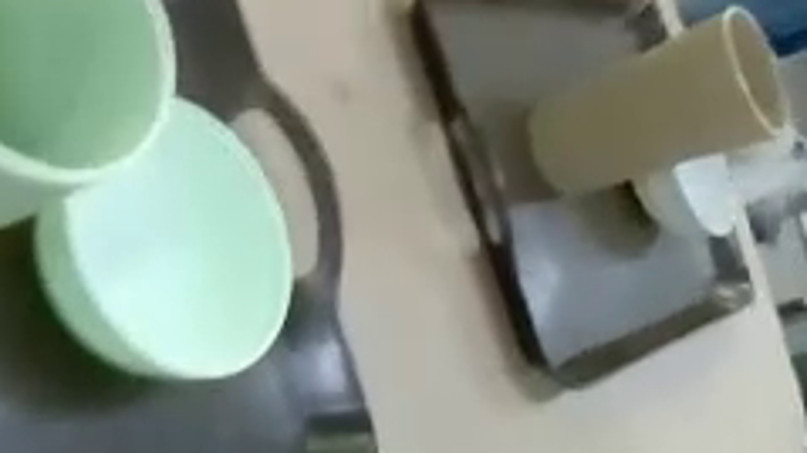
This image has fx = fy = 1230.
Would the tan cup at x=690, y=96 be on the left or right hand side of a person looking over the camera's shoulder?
right
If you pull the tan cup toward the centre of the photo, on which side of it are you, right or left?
left
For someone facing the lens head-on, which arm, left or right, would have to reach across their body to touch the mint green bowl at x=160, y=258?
left
